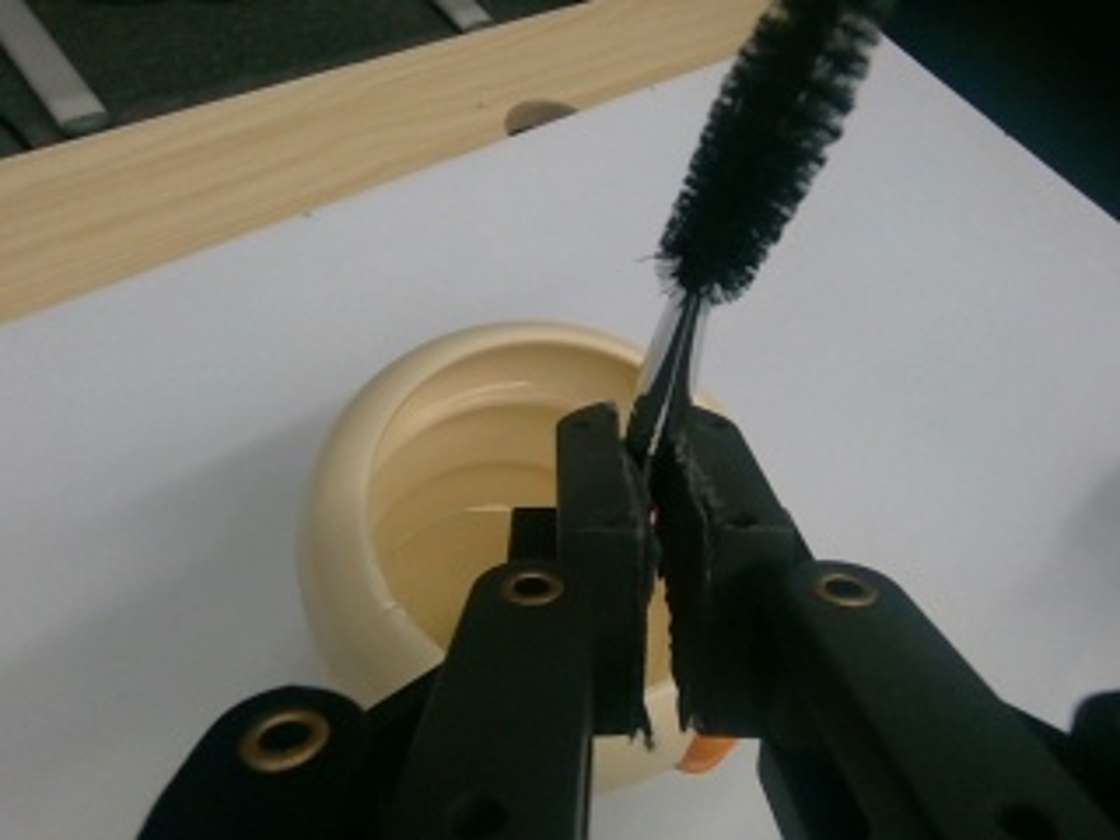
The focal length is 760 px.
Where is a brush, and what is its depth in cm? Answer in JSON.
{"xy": [799, 71], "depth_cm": 7.9}
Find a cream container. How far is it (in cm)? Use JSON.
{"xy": [435, 449], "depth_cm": 20.2}
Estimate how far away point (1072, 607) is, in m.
0.294
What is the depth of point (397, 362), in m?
0.164
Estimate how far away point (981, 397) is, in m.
0.341
